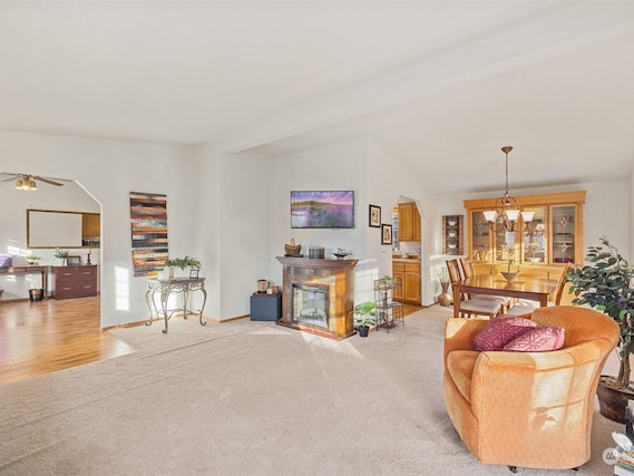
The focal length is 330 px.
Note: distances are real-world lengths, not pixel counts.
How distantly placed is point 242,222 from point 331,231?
57.5 inches

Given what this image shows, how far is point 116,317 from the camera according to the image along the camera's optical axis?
189 inches

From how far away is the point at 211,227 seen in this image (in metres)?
5.15

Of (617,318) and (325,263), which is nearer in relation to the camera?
(617,318)

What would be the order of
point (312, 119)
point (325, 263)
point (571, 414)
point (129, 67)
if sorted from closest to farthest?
point (571, 414) → point (129, 67) → point (312, 119) → point (325, 263)

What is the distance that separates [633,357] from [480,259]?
266 cm

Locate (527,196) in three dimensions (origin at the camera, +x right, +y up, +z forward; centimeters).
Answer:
(355, 70, 542)

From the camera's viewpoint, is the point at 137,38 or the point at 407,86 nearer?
the point at 137,38

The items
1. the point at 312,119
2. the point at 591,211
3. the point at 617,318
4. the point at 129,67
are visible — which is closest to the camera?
the point at 617,318

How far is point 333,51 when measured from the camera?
2.49 m

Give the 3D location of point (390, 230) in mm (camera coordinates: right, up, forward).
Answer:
(1148, 123, 5078)

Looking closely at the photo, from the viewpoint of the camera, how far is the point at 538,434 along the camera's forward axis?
172 cm

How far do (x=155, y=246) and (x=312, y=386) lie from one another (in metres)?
3.53

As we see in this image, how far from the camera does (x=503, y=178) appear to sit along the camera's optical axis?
5526 millimetres

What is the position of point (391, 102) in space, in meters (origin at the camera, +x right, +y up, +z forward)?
(0.67, 1.22, 2.93)

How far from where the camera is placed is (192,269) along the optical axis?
5.14 metres

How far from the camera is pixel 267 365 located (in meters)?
3.36

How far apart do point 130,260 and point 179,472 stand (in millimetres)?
3790

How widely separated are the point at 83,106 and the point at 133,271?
241 centimetres

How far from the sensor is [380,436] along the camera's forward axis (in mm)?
2139

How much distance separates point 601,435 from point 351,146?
389cm

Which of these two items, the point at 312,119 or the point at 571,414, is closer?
the point at 571,414

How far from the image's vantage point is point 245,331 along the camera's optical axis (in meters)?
4.57
